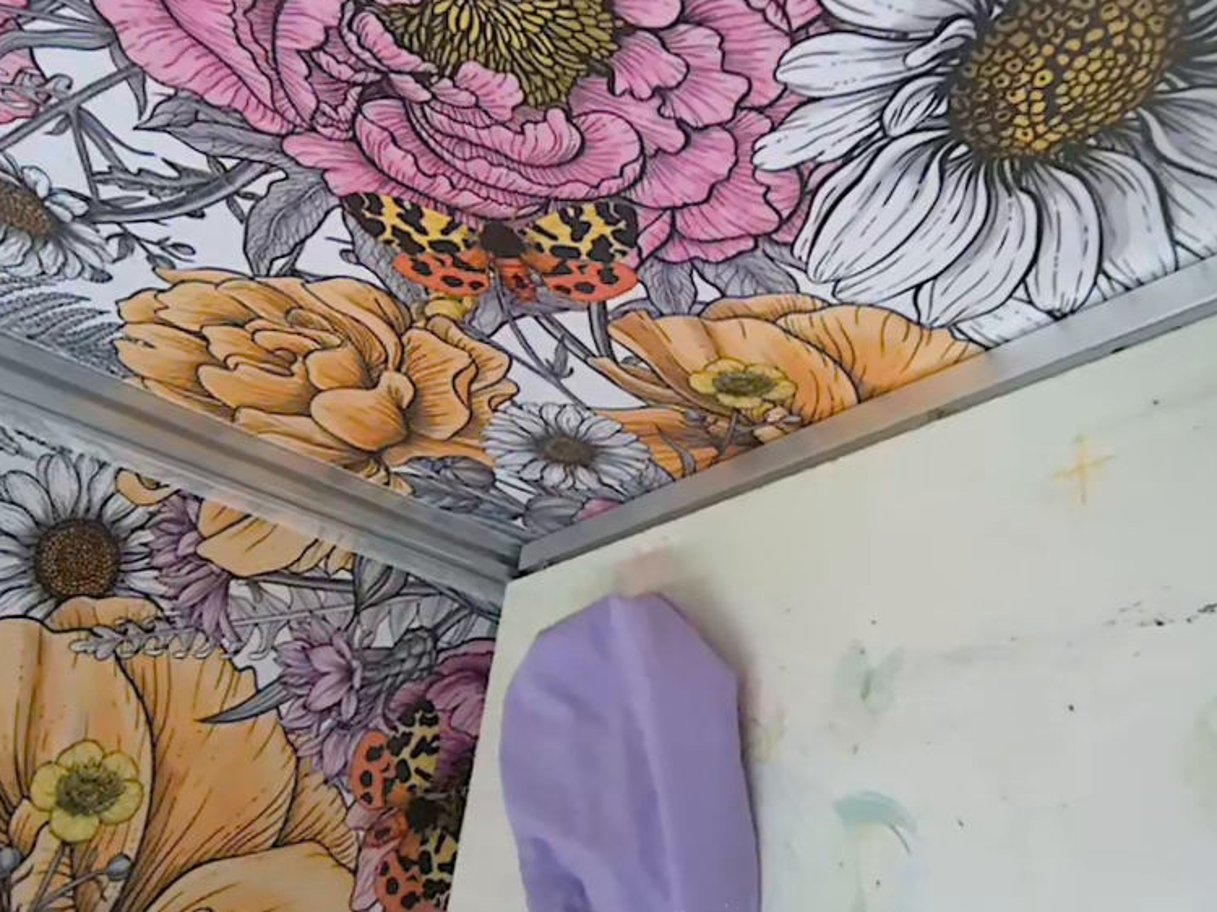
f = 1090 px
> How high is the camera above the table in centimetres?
It's 41.9 centimeters up.
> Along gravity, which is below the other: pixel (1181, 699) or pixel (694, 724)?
It's pixel (1181, 699).
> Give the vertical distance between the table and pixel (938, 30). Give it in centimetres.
It's 17.3 centimeters up.
